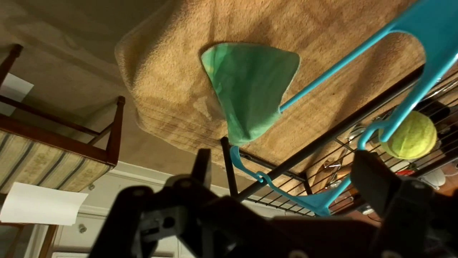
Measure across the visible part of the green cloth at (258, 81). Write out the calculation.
Actual size ~ 12.7 cm
Endpoints: (245, 43), (273, 124)
Size in the image = sqrt((273 - 245)**2 + (124 - 43)**2) = 86 px
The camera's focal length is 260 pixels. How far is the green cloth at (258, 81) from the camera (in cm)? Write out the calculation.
Distance = focal length * actual size / size in the image = 260 * 12.7 / 86 = 38.4 cm
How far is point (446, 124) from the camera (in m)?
0.61
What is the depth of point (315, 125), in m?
0.57
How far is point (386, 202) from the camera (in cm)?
12.7
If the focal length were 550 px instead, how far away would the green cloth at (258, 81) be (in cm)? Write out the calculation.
Distance = focal length * actual size / size in the image = 550 * 12.7 / 86 = 81.2 cm
